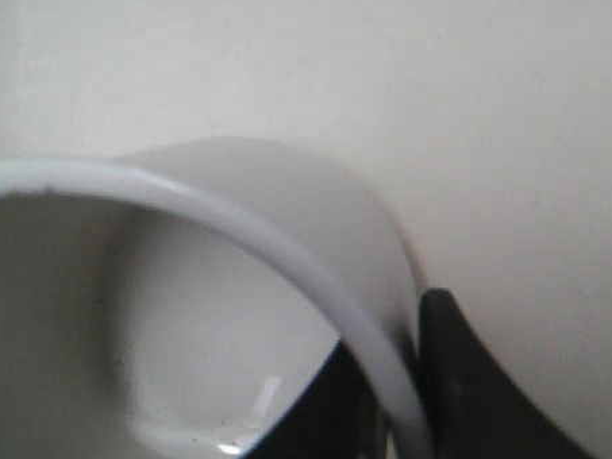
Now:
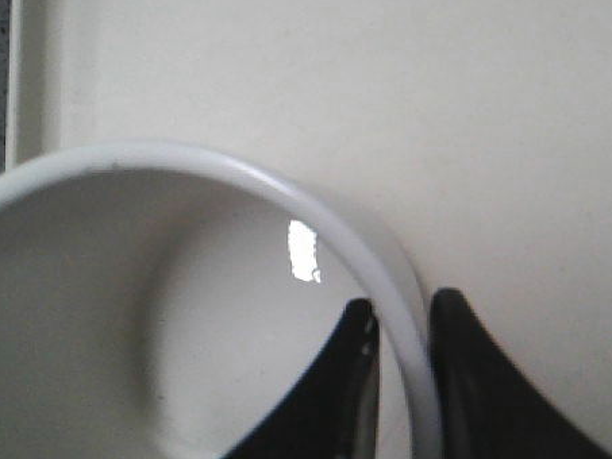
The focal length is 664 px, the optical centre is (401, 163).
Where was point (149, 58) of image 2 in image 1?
out of view
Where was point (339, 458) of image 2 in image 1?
on the gripper
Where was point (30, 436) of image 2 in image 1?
out of view
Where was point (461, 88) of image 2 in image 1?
[431, 5]
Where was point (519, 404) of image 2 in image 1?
on the gripper
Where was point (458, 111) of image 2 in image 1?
[428, 31]
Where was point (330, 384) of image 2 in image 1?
on the gripper
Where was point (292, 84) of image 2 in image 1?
out of view
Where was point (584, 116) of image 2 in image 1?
[565, 38]
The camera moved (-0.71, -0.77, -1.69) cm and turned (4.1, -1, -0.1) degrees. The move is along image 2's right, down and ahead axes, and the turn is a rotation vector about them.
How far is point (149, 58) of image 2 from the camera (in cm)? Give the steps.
Match in image 1: out of view, so can't triangulate
Depth ≈ 20.5 cm
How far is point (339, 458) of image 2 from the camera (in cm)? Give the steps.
Match in image 1: it moves with the camera, so can't triangulate
Depth ≈ 6.8 cm
